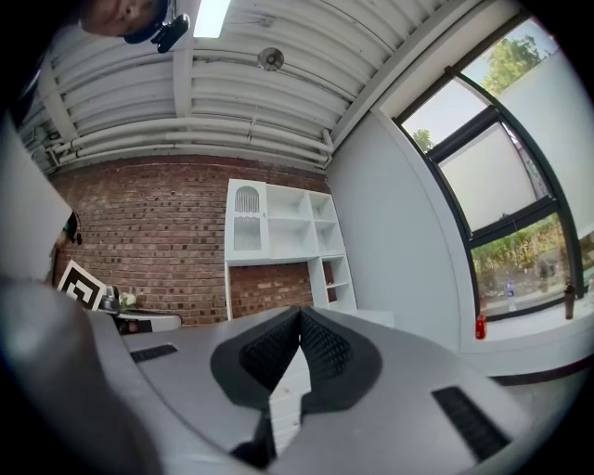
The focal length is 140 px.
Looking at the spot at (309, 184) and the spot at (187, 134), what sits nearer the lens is the spot at (187, 134).
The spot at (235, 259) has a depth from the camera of 83.0 centimetres.
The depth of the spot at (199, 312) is 85.6 centimetres.
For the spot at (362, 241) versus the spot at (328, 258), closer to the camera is the spot at (328, 258).
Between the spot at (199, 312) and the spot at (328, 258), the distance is 112.6 centimetres.
